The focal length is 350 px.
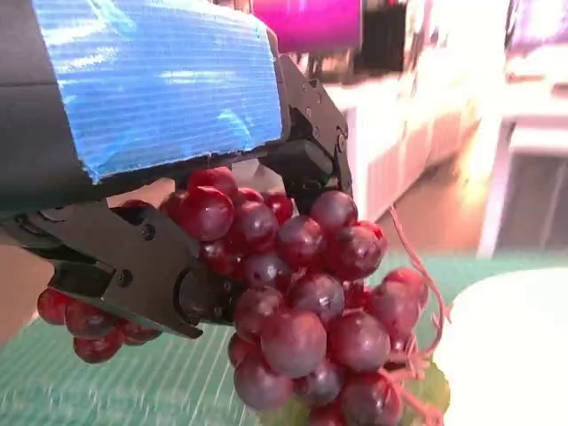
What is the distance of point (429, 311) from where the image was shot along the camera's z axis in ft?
0.933

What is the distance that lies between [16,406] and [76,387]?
0.116ft

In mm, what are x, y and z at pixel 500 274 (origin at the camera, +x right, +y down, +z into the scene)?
(206, 56, 327)

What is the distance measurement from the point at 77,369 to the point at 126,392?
0.168 feet

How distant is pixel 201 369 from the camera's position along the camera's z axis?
0.241 meters

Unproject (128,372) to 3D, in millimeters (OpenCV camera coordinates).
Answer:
(-109, 111, 244)

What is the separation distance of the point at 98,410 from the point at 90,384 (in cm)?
2.6

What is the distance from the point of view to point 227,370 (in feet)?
0.784

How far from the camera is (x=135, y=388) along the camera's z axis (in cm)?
23.1

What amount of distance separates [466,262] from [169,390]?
298 millimetres

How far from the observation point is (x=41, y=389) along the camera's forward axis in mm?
237

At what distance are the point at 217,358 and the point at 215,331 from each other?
3.0 centimetres

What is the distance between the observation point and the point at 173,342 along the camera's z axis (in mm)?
269

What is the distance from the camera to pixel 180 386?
23.0 centimetres

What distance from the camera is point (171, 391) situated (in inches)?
8.88

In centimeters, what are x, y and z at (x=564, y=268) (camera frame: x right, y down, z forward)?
(26.7, 5.0, 32.6)

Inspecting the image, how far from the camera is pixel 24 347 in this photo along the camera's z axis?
0.277 m
